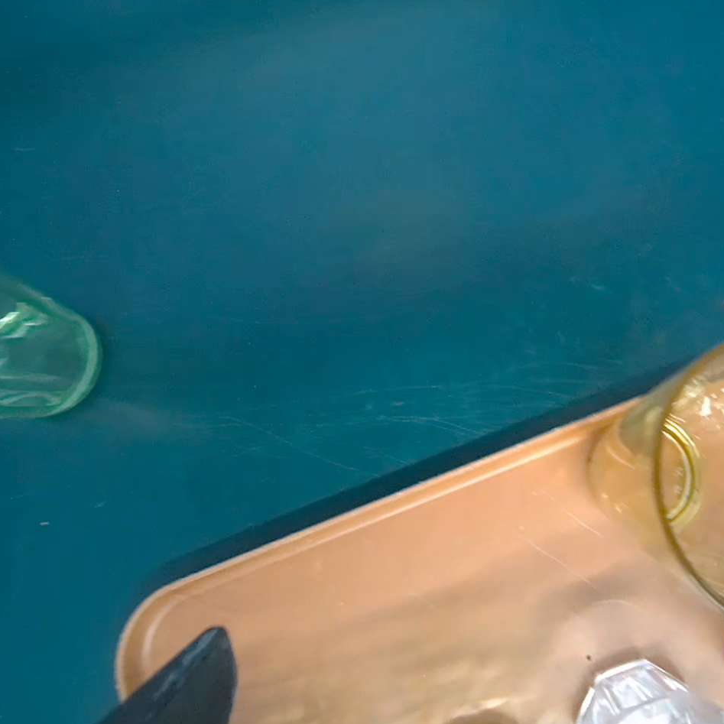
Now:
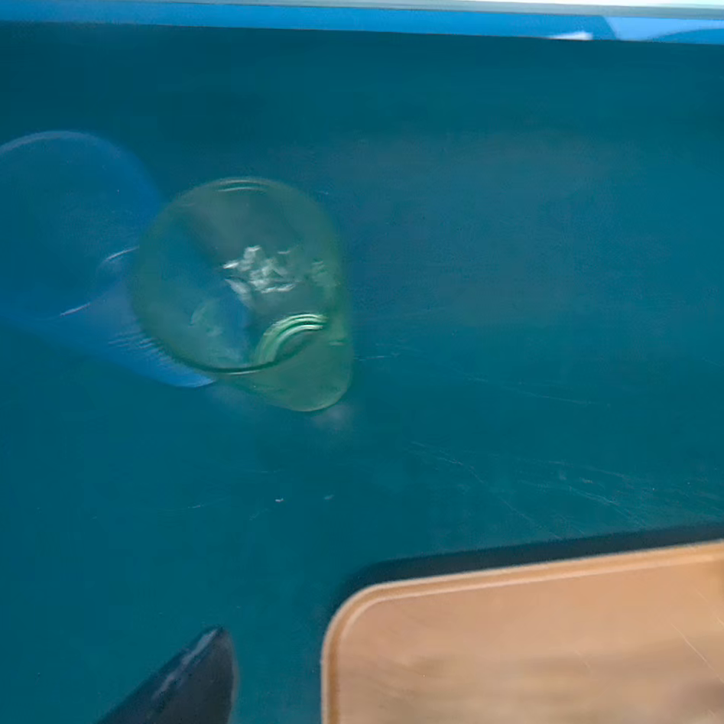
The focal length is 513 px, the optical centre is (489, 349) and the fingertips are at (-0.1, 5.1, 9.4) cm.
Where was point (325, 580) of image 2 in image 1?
[114, 595]
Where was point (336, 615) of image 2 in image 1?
[126, 631]
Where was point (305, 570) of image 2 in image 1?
[88, 591]
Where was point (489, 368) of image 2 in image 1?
[266, 305]
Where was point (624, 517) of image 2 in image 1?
[449, 432]
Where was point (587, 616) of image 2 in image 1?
[420, 552]
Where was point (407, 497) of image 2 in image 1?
[192, 478]
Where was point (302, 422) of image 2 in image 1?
[53, 428]
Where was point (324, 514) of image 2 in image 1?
[100, 524]
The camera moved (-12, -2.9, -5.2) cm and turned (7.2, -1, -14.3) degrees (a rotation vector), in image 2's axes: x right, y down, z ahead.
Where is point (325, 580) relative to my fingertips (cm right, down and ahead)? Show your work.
In image 1: (114, 595)
Lens distortion: small
Corrected for the turn = (114, 595) rotated by (-7.2, 1, 14.3) degrees = (47, 568)
Disparity in x = 47 - 325 = -278 px
Pixels from centre = 47 - 489 = -442 px
Depth = (focal length × move right - pixels from centre × move ahead) / disparity = (513 × (-12) - (-442) × (-5.2)) / (-278) = (-6156 - 2298.4) / (-278) = -8454.4 / (-278) = 30.4 cm
Right of the camera ≈ -9.7 cm
Down from the camera ≈ 12.7 cm
From the fingertips = (right, down, depth) - fingertips = (-9.7, 12.7, 30.4) - (-0.1, 5.1, 9.4) = (-9.6, 7.6, 21.0) cm
Would closing now pinch that exact spot? no
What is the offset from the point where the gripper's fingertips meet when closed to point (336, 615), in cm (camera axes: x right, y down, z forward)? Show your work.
In image 1: (126, 631)
Lens distortion: small
Corrected for the turn = (126, 631) rotated by (-7.2, 1, 14.3) degrees = (45, 609)
Disparity in x = 45 - 336 = -291 px
Pixels from centre = 45 - 489 = -444 px
Depth = (focal length × move right - pixels from centre × move ahead) / disparity = (513 × (-12) - (-444) × (-5.2)) / (-291) = (-6156 - 2308.8) / (-291) = -8464.8 / (-291) = 29.1 cm
Right of the camera ≈ -8.7 cm
Down from the camera ≈ 14.0 cm
From the fingertips = (right, down, depth) - fingertips = (-8.7, 14.0, 29.1) - (-0.1, 5.1, 9.4) = (-8.6, 8.9, 19.7) cm
Would closing now pinch that exact spot? no
